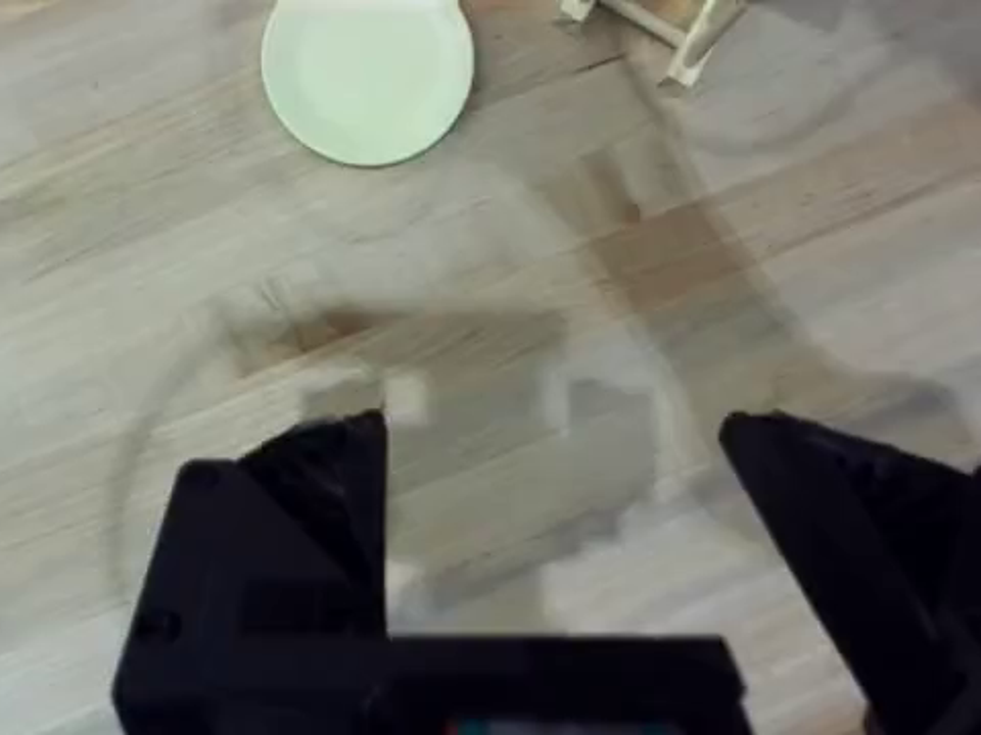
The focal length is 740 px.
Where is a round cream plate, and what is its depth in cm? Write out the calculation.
Location: (366, 60)
Edge pixels: (264, 82), (471, 82)
Size in the image = 471 - 264 = 207 px
Real size ~ 11.2 cm
Depth = focal length * real size / size in the image = 740 * 11.2 / 207 = 40.0 cm
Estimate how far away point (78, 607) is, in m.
0.40
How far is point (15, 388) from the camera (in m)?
0.40
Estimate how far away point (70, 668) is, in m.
0.40
